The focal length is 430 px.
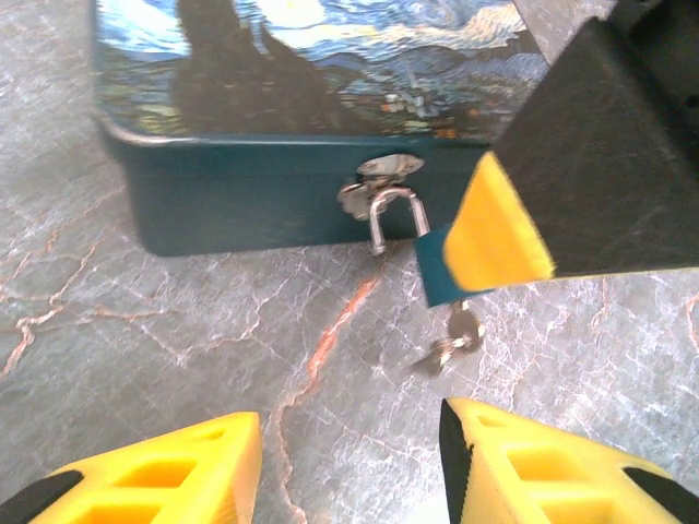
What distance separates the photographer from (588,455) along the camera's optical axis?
0.218 ft

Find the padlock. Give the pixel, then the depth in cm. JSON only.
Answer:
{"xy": [429, 272], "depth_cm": 14.2}

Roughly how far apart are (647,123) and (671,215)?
1.8 centimetres

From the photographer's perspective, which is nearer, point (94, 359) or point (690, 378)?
point (94, 359)

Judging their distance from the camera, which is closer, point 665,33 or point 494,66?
point 665,33

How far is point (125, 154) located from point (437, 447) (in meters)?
0.154

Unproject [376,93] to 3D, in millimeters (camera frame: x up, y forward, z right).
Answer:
(57, 143, 11)

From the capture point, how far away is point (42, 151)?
0.178m

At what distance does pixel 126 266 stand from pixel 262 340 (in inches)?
2.39

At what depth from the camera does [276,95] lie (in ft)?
0.425

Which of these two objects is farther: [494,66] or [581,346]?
[581,346]

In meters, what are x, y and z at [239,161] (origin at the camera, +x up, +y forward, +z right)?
(0.030, 0.125, -0.030)

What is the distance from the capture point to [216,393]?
0.519ft

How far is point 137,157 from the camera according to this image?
4.45 inches

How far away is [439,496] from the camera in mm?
164

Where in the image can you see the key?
(457, 338)

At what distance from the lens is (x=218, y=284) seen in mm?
176

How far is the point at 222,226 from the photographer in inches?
6.30

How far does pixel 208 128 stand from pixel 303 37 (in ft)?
0.172

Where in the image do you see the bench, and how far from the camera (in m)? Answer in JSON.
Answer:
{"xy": [142, 317], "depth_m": 0.162}
